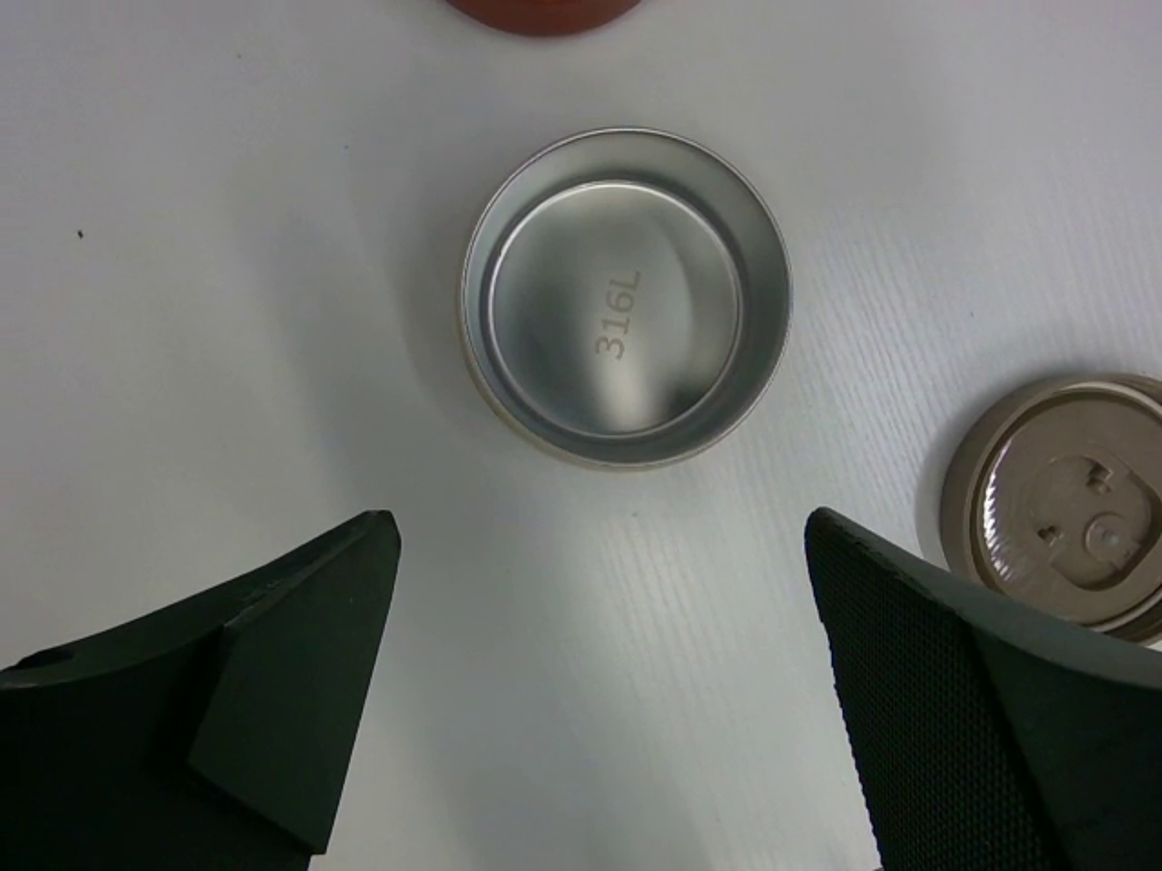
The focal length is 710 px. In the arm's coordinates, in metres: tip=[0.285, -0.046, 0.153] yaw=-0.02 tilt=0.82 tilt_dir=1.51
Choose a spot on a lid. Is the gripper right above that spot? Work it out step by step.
Lid: at (1050, 507)
Going straight down, the gripper lands at: (584, 467)
Gap right in the picture ≈ 0.193 m
Gap up in the picture ≈ -0.018 m
Picture right, in the arm's axes = (cos(yaw), sin(yaw)) = (cos(-0.02), sin(-0.02)) = (1.000, -0.020)
Picture up, in the arm's axes = (-sin(yaw), cos(yaw)) = (0.020, 1.000)
Move = gap right × picture right + gap up × picture up = 0.193 × (1.000, -0.020) + (-0.018) × (0.020, 1.000) = (0.193, -0.022) m
Goal = tip + move = (0.285, -0.046) + (0.193, -0.022) = (0.478, -0.068) m
Distance to move = √(0.193² + (-0.022)²) = 0.194 m
Lined up (within 0.02 m)? 0.194 ≥ 0.02, so no
